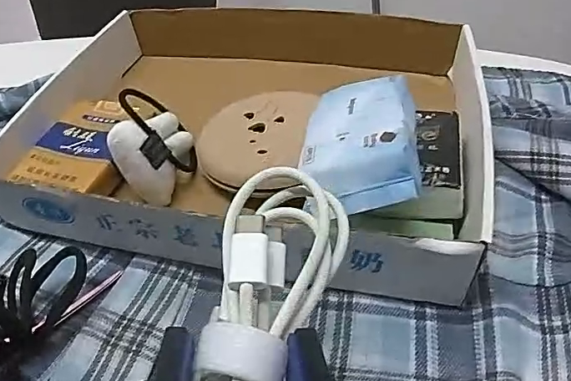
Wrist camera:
- To hold on to the cardboard box at column 199, row 61 for as long as possible while panning, which way should the camera go, right or left?
- Left.
- Would pulling the cardboard box at column 199, row 61 to the left bring it closer to the centre of the photo?
- No.
